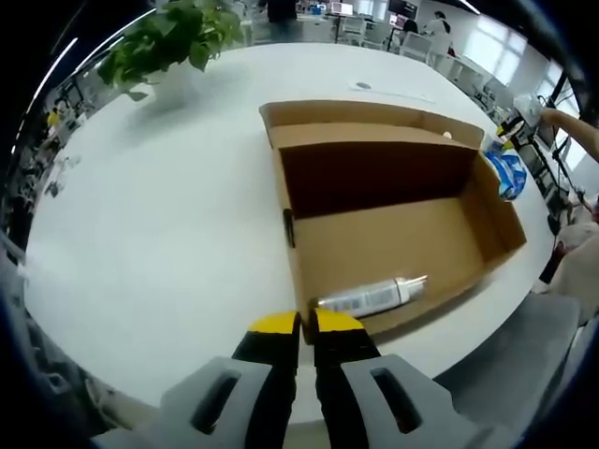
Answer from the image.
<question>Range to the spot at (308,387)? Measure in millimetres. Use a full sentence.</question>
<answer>The estimated depth of the spot at (308,387) from the camera is 147 millimetres.</answer>
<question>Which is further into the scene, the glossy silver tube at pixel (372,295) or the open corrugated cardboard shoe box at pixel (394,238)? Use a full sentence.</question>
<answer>Between the glossy silver tube at pixel (372,295) and the open corrugated cardboard shoe box at pixel (394,238), the more distant from the lens is the open corrugated cardboard shoe box.</answer>
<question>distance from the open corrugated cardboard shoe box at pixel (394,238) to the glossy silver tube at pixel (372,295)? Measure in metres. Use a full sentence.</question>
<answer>The direct distance between the open corrugated cardboard shoe box at pixel (394,238) and the glossy silver tube at pixel (372,295) works out to 0.087 metres.</answer>
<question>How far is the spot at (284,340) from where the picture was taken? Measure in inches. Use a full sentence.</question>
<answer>The estimated depth of the spot at (284,340) from the camera is 3.1 inches.</answer>
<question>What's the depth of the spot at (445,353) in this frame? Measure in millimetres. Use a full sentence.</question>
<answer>Measured from the camera, the spot at (445,353) is 157 millimetres away.</answer>
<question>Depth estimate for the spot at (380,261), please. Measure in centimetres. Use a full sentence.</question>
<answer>Measured from the camera, the spot at (380,261) is 20.8 centimetres away.</answer>
